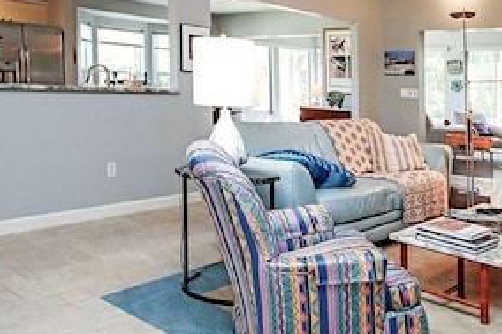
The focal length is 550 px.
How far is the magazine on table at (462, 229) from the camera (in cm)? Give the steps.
Edge pixels: (419, 224), (495, 237)
Physical size ≈ 39.1 cm
Size in the image = √((495 − 419)² + (237 − 224)²) = 77 px
Distance from the camera = focal length × physical size / size in the image = 550 × 39.1 / 77 = 279.3 cm
